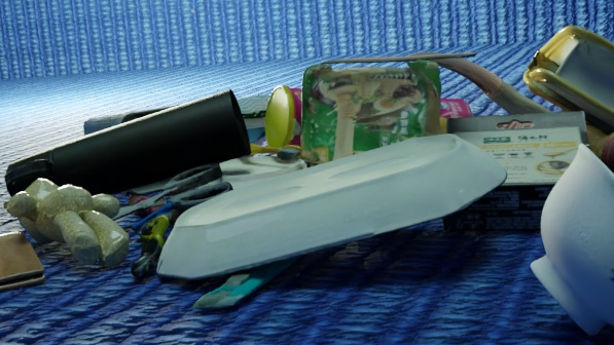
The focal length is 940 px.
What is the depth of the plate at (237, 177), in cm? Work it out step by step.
Edge pixels: (173, 196), (304, 160)
Real size across the view: about 13.7 cm
Size in pixels = sqrt((304 - 173)^2 + (196 - 160)^2) = 136 px
Distance = focal length * real size / size in pixels = 940 * 13.7 / 136 = 94.7 cm
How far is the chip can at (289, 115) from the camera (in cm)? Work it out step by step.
Edge pixels: (252, 143), (470, 112)
Real size across the view: about 23.4 cm
Size in pixels = sqrt((470 - 252)^2 + (143 - 112)^2) = 220 px
Distance = focal length * real size / size in pixels = 940 * 23.4 / 220 = 100.0 cm
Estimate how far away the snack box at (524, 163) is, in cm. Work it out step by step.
Edge pixels: (447, 129), (586, 129)
Real size across the view: about 11.3 cm
Size in pixels = 586 - 447 = 139 px
Distance = focal length * real size / size in pixels = 940 * 11.3 / 139 = 76.4 cm
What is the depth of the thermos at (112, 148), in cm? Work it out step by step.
Edge pixels: (6, 190), (244, 120)
Real size across the view: about 24.7 cm
Size in pixels = sqrt((244 - 6)^2 + (190 - 120)^2) = 248 px
Distance = focal length * real size / size in pixels = 940 * 24.7 / 248 = 93.6 cm
